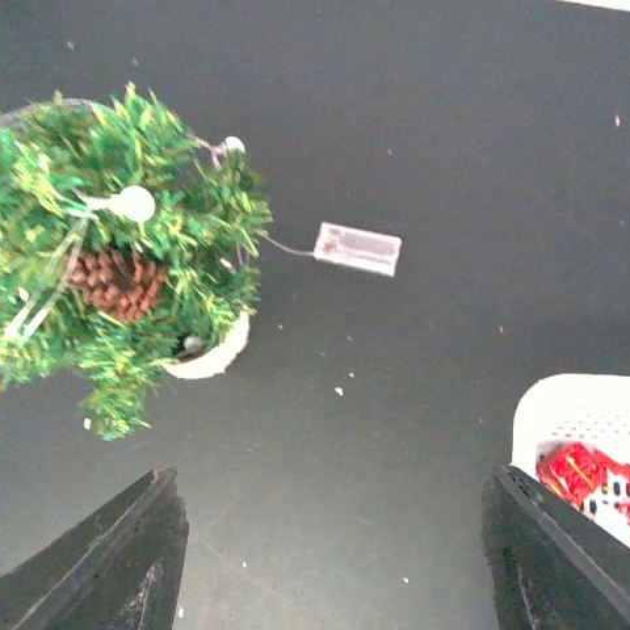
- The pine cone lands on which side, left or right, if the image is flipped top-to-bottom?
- Left
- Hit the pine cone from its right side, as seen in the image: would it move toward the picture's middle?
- No
